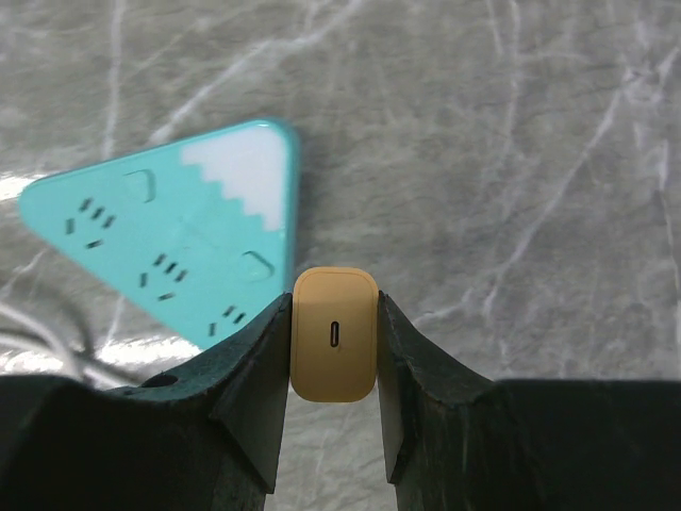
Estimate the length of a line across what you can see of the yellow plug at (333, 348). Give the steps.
Physical span ≈ 4.3 cm
Edge pixels: (332, 402), (336, 268)
Apparent span = √((336 - 332)² + (402 - 268)²) = 134 px
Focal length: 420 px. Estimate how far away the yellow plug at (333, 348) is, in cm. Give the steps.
Depth = focal length × physical span / apparent span = 420 × 4.3 / 134 = 13.5 cm
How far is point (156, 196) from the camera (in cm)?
19.2
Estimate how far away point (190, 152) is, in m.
0.187
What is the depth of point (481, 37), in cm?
24.3
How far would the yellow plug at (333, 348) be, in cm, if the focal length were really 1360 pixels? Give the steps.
Depth = focal length × physical span / apparent span = 1360 × 4.3 / 134 = 43.6 cm
